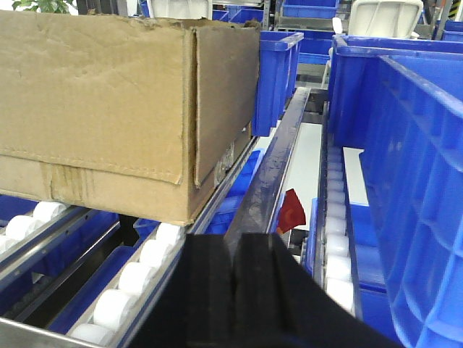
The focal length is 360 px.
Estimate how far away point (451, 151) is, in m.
0.217
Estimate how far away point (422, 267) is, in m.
0.236
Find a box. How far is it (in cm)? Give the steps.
Location: (108, 109)
Opposite edges: (121, 212), (130, 18)
Size in the image = √((130 - 121)² + (212 - 18)²) = 194 px
True size ≈ 19.5 cm
Distance = focal length × true size / size in the image = 360 × 19.5 / 194 = 36.2 cm
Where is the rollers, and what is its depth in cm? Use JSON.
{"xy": [138, 271], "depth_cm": 31.4}
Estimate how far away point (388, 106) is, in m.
0.428
